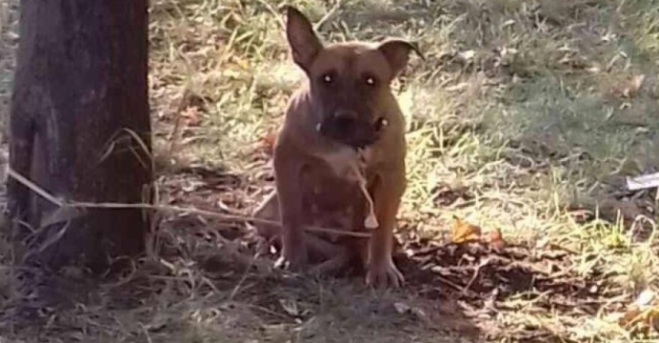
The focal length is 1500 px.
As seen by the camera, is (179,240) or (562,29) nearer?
(179,240)

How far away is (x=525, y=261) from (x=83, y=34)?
1.58 metres

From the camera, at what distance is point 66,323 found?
4086mm

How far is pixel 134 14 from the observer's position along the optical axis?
4169mm

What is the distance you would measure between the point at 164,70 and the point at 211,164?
1.09 meters

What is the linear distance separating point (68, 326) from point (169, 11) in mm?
3321

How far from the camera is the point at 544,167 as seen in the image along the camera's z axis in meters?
5.66

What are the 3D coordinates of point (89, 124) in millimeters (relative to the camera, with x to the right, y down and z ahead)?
(-666, -131, 4166)

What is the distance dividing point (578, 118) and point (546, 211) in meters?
1.08

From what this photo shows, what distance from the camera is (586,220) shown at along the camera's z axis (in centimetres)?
512

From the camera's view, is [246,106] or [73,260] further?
[246,106]

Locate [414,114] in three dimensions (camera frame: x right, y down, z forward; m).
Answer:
(0.35, -0.23, 6.09)

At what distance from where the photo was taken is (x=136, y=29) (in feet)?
13.8

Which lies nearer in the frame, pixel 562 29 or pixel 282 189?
pixel 282 189

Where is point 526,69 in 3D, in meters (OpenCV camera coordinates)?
(0.88, -0.46, 6.71)

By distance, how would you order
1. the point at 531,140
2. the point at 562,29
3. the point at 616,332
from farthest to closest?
the point at 562,29 → the point at 531,140 → the point at 616,332

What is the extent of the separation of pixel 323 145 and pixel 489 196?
3.81ft

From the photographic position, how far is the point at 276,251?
184 inches

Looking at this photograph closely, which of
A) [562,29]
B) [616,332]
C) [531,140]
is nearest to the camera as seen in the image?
[616,332]

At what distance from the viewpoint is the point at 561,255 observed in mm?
4795

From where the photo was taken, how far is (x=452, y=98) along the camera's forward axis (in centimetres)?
635

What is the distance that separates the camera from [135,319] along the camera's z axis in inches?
163

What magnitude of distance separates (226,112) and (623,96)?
1.71 meters
